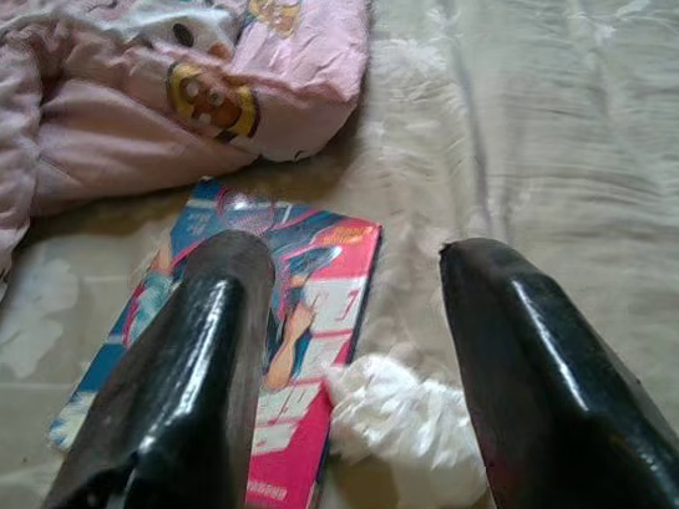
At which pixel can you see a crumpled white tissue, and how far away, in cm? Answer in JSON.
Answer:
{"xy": [401, 428], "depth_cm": 25.9}

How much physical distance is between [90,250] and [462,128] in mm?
344

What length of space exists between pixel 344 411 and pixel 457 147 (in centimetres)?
27.9

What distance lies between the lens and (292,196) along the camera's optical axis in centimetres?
42.0

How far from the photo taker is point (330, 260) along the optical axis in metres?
0.375

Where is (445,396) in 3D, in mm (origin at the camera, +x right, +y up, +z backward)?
(58, -78, -278)

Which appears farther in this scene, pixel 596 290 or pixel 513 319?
pixel 596 290

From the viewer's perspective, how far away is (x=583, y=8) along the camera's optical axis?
2.092 feet

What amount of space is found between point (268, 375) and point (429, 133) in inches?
10.97

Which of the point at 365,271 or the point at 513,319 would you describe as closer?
the point at 513,319

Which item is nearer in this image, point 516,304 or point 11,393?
point 516,304

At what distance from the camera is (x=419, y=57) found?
1.802 feet

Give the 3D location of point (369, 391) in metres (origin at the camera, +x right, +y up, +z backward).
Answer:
(0.016, -0.075, -0.277)

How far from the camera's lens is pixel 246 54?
49.3cm

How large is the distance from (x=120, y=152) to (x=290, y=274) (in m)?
0.168

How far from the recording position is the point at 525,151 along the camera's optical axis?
0.468 meters

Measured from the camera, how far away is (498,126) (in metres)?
0.486

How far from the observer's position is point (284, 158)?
1.395ft
